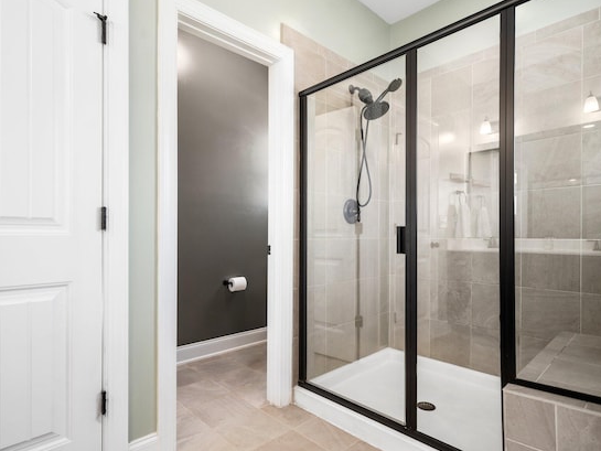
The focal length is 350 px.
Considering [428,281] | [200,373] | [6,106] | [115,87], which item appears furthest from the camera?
[200,373]

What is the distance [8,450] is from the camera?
1.24 meters

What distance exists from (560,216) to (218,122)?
2.60 metres

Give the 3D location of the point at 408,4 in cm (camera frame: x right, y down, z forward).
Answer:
(84, -169, 274)

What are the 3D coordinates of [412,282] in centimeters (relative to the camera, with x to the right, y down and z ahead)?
(53, 27, 162)

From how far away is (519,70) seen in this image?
51.2 inches

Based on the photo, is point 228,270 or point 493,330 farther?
point 228,270

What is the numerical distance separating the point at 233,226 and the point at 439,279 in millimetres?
1858

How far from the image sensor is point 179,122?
2.86 meters

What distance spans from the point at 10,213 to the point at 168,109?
74 centimetres

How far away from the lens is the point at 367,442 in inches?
65.7

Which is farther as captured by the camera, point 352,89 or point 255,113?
point 255,113

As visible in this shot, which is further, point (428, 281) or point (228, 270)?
point (228, 270)

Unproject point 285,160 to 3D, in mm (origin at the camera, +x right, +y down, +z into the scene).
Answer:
(-88, -382, 2101)

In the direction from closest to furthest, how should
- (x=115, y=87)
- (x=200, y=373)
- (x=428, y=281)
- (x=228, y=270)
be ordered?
(x=115, y=87) → (x=428, y=281) → (x=200, y=373) → (x=228, y=270)

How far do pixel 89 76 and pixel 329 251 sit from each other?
145cm

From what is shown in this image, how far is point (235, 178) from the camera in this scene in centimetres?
317

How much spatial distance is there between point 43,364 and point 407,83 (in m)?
1.90

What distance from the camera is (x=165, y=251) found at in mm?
1617

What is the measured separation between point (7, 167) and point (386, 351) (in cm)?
191

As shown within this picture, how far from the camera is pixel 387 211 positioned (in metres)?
2.04

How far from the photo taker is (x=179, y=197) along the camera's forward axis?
287cm

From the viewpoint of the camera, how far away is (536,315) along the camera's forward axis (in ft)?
4.16
